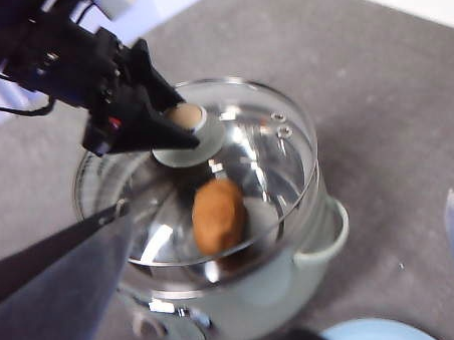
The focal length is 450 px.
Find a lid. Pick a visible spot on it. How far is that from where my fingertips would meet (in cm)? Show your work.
Where the fingertips would meet: pixel (292, 213), depth ≈ 13.4 cm
Lid: pixel (266, 154), depth ≈ 54.0 cm
Forward = object depth − fingertip depth = 54.0 − 13.4 = 40.6 cm
Right of the fingertips ≈ -3.2 cm
Down from the fingertips ≈ 0.9 cm
Straight-line distance = √(forward² + right² + down²) = √(40.6² + (-3.2)² + 0.9²) = 40.7 cm
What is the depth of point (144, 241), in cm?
51.6
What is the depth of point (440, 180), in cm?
58.7
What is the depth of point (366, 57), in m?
0.780
